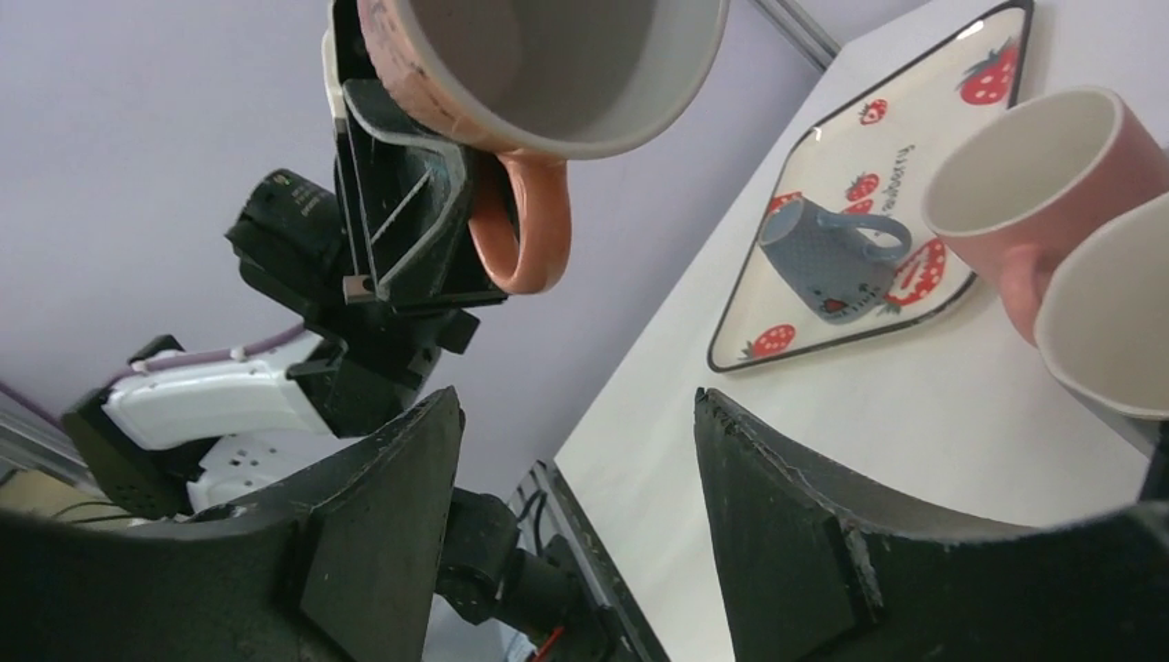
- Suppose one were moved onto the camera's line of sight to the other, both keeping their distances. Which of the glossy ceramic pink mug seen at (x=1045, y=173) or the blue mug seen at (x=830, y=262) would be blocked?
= the blue mug
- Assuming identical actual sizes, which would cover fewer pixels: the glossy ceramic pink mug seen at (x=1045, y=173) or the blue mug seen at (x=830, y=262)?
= the blue mug
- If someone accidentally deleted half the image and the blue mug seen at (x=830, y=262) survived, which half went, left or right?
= left
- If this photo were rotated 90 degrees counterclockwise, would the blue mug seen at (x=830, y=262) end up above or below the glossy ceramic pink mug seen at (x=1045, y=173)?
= below
